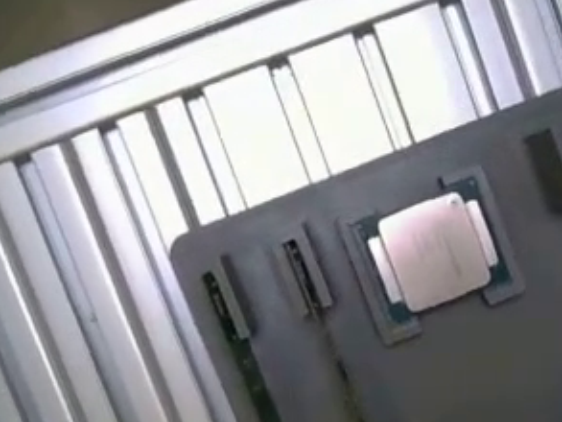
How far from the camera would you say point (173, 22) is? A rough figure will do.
340 millimeters
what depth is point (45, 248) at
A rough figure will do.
342 millimeters
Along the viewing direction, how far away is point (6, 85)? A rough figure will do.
343 millimeters
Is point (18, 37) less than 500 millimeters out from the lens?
no
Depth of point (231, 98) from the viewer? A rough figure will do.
339 millimeters
